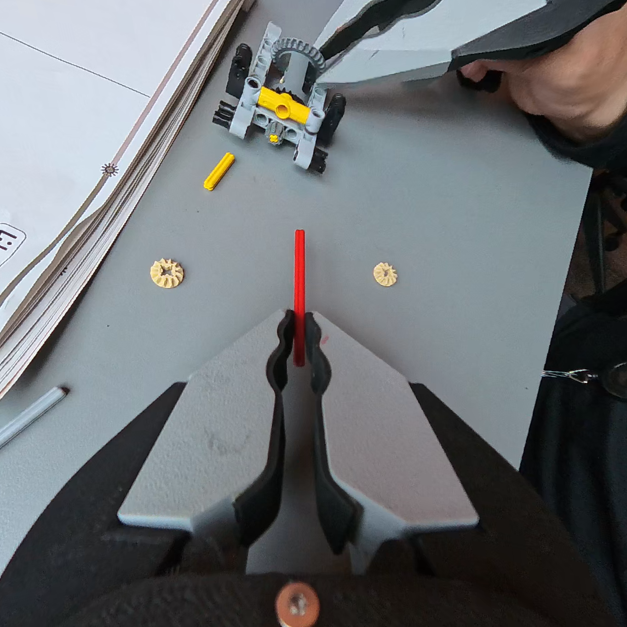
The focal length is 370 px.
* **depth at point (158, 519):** 6.0 cm
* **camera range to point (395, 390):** 9.3 cm
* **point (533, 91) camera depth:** 25.5 cm
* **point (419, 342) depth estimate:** 18.8 cm
